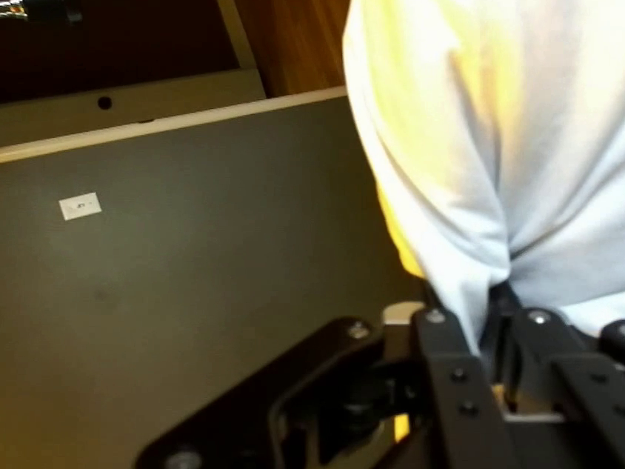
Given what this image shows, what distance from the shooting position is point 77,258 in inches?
77.80

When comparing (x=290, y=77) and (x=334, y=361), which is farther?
(x=290, y=77)

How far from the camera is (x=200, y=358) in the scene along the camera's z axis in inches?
78.60

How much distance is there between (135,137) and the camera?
2132 mm

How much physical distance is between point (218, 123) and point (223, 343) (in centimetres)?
88.0

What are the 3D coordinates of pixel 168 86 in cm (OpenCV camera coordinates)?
(-94.6, -98.2, 369.4)

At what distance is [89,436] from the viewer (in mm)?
1853

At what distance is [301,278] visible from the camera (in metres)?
2.179

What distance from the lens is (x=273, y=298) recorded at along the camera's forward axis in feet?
6.976

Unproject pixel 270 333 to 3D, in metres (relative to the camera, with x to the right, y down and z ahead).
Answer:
(-0.157, 0.379, 2.088)

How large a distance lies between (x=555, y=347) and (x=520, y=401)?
0.018 m

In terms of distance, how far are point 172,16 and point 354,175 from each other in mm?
2222

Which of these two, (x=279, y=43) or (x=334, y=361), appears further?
(x=279, y=43)

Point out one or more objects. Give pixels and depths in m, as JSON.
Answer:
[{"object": "small white wall plate", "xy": [79, 206], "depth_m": 2.018}, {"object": "dark wall", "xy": [187, 290], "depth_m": 2.046}]

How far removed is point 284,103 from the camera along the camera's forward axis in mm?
2366

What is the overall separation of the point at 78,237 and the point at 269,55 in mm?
2184

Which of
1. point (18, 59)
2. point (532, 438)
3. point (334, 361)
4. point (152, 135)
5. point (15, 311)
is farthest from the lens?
point (18, 59)

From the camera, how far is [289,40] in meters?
3.374
